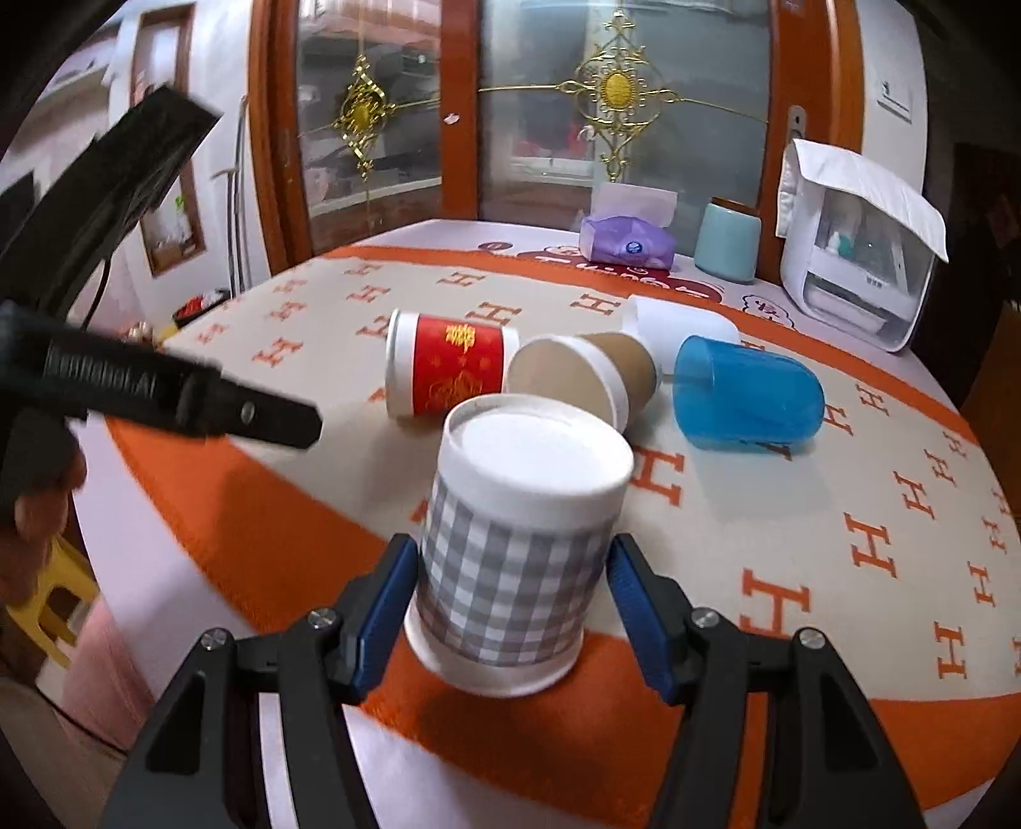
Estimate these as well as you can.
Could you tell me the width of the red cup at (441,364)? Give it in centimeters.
A grasp on the red cup at (441,364) requires a jaw opening of about 6.8 centimeters.
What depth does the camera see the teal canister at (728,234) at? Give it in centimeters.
Along the camera's viewing axis, the teal canister at (728,234) is 49.1 centimeters out.
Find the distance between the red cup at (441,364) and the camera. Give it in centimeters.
The depth of the red cup at (441,364) is 21.4 centimeters.
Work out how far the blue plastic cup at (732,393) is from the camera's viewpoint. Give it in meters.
From the lens, the blue plastic cup at (732,393) is about 0.204 meters away.
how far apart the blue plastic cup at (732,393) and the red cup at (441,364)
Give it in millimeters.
The real-world distance between the blue plastic cup at (732,393) and the red cup at (441,364) is approximately 170 millimeters.
